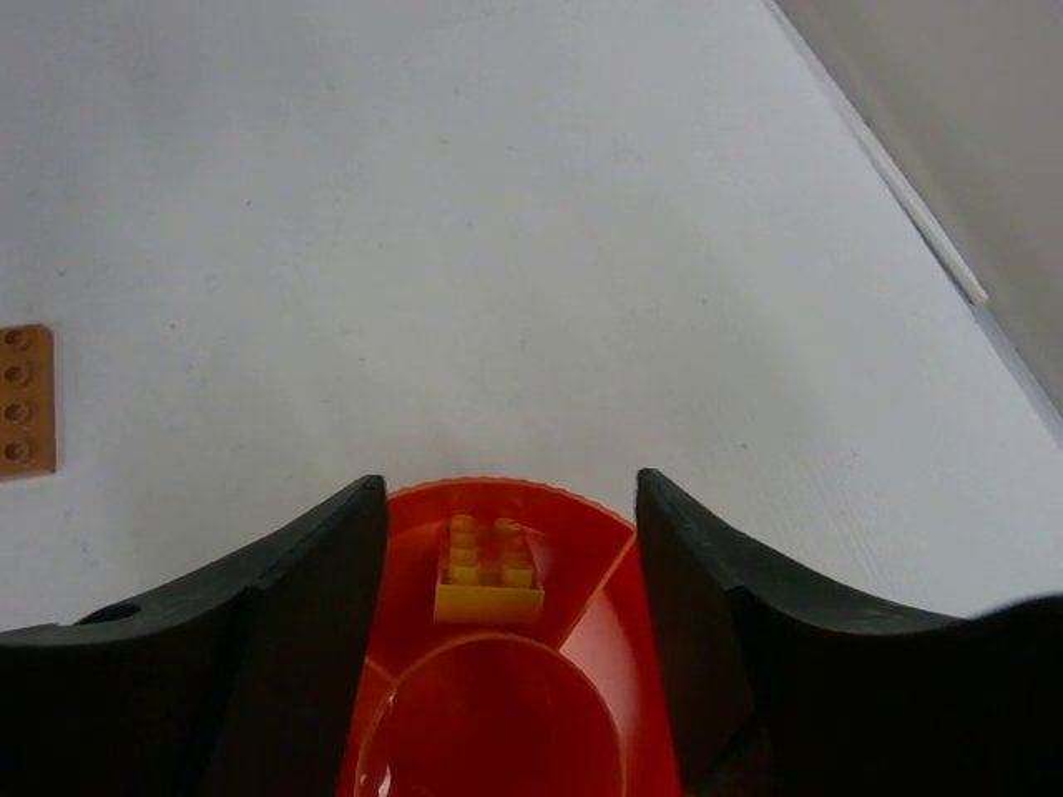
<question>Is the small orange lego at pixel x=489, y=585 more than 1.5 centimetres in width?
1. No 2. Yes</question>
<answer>2.</answer>
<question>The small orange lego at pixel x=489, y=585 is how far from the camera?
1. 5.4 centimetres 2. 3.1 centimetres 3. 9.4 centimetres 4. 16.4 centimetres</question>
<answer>4.</answer>
